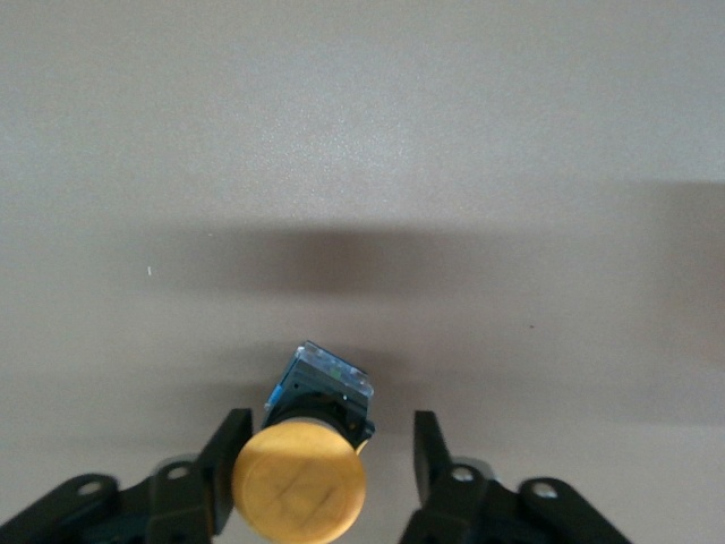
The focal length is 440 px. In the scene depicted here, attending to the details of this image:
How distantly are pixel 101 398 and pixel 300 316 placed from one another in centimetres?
10.1

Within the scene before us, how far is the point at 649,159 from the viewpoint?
0.187 metres

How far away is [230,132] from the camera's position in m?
0.183

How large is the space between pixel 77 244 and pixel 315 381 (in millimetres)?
122

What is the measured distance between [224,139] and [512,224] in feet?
0.420

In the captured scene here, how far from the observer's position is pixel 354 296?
7.65 inches

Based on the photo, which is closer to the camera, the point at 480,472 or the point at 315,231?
the point at 480,472

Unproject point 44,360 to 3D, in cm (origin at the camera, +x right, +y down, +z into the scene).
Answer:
(-14.6, 4.0, 19.7)

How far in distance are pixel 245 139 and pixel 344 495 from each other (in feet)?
0.461

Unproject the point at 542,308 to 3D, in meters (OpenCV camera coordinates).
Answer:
(0.079, 0.016, 0.196)

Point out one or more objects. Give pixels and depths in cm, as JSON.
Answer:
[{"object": "orange-yellow mushroom-capped push button", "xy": [301, 485], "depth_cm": 12.2}]

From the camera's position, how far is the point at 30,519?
0.092m

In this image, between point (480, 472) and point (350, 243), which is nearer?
point (480, 472)

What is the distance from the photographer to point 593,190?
0.188m

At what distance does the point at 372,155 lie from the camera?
185 mm

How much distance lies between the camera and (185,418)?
0.202m

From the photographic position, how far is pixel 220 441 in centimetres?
13.0

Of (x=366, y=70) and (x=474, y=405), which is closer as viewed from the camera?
(x=366, y=70)
